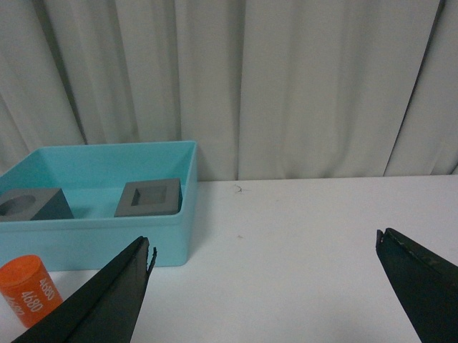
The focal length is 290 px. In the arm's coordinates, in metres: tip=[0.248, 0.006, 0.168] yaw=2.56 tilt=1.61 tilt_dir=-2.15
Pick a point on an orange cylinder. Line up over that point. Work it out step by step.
Orange cylinder: pixel (28, 289)
Spot straight below the gripper: below the picture
Gap right in the picture ≈ -0.238 m
Gap up in the picture ≈ 0.140 m
Picture right, in the arm's axes = (cos(yaw), sin(yaw)) = (cos(2.56), sin(2.56)) = (-0.836, 0.549)
Picture up, in the arm's axes = (-sin(yaw), cos(yaw)) = (-0.549, -0.836)
Move = gap right × picture right + gap up × picture up = -0.238 × (-0.836, 0.549) + 0.140 × (-0.549, -0.836) = (0.122, -0.248) m
Target = tip + move = (0.248, 0.006) + (0.122, -0.248) = (0.370, -0.242) m
Length of the move = √(0.122² + (-0.248)²) = 0.276 m
Already lined up (within 0.02 m)? 0.276 ≥ 0.02, so no
